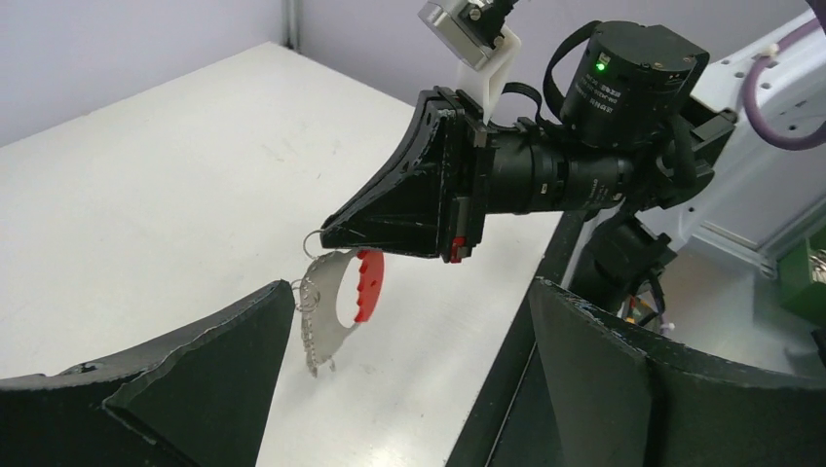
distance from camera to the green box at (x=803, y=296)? Roughly 61.6 cm
